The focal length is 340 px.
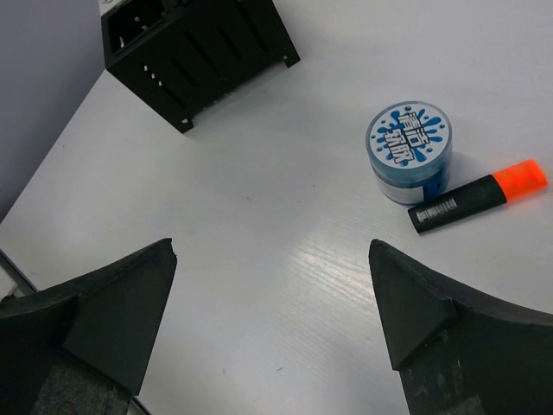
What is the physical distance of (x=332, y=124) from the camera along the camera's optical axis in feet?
1.230

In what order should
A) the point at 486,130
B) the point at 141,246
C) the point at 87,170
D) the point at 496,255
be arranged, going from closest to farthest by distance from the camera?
1. the point at 496,255
2. the point at 486,130
3. the point at 141,246
4. the point at 87,170

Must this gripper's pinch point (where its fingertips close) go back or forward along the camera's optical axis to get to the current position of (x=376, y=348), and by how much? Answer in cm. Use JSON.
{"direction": "forward", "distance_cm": 12.7}

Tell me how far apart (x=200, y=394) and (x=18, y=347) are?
30.2cm

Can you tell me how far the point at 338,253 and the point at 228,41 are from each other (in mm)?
262

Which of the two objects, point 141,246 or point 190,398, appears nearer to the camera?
point 190,398

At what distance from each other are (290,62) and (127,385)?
403 millimetres

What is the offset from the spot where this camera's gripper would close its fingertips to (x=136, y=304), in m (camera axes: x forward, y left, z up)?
(-0.038, 0.043, -0.014)

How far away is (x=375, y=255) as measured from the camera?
13.9 centimetres

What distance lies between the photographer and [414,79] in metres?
0.355

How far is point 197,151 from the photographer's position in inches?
17.43

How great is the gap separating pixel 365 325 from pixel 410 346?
0.198 m

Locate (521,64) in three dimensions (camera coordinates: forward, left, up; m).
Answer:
(0.315, -0.223, 0.132)

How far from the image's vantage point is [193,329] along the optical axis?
0.350 m

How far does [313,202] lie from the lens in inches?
13.72

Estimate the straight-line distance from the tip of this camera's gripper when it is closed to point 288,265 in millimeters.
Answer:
190

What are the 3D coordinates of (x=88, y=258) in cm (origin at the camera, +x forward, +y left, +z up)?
(45.2, 26.3, -7.2)

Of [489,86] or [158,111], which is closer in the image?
[489,86]

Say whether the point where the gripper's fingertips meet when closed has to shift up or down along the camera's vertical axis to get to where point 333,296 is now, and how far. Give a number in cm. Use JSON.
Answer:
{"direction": "down", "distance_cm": 6.3}

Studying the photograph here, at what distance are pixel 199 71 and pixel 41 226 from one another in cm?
35.8

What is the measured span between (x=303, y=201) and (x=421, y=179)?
0.420 feet

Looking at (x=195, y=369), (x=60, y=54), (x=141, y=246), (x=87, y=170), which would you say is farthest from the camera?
(x=60, y=54)

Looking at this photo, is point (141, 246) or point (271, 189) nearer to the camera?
point (271, 189)

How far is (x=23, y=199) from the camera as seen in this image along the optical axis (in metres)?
0.569

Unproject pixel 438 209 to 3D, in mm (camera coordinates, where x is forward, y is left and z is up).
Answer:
(285, -130, -4)

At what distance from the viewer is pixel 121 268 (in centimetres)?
10.6

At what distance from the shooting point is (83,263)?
453 millimetres
